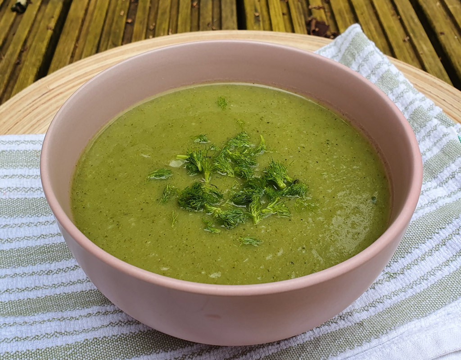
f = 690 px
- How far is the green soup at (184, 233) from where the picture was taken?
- About 27.6 centimetres.
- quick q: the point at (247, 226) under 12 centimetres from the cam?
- No.
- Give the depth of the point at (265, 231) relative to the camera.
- About 27.6 centimetres.
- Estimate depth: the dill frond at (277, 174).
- About 29.1 centimetres.
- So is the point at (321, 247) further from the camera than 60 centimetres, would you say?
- No.
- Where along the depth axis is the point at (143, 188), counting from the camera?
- About 29.5 centimetres.
